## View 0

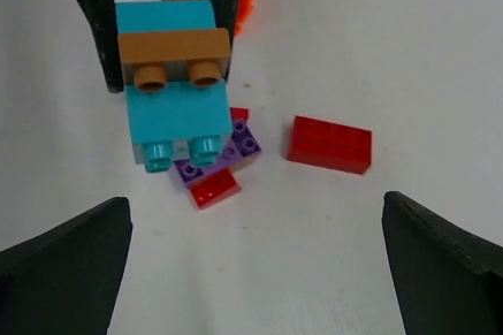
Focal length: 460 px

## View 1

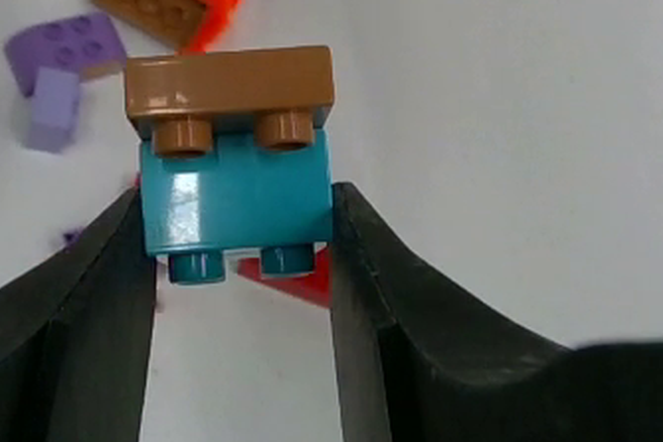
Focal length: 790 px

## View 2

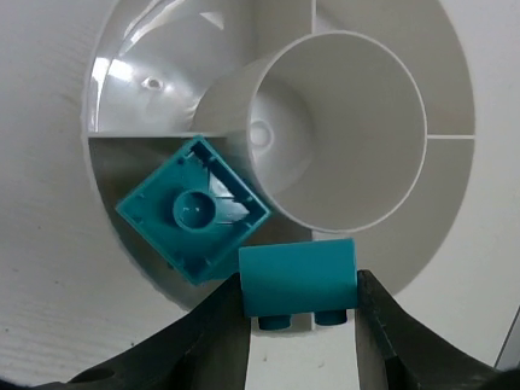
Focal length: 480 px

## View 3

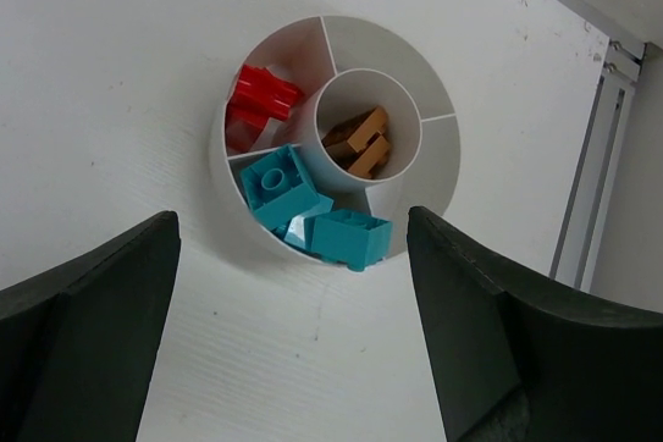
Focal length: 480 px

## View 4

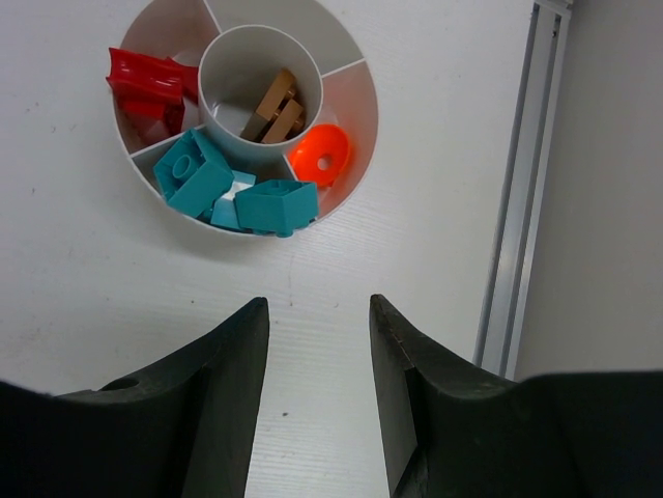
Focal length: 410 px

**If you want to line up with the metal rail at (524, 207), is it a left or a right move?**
right

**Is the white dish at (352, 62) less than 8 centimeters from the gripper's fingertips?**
no

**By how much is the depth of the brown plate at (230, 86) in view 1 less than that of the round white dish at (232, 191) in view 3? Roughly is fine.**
14 centimeters

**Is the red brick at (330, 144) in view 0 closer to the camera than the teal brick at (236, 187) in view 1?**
no

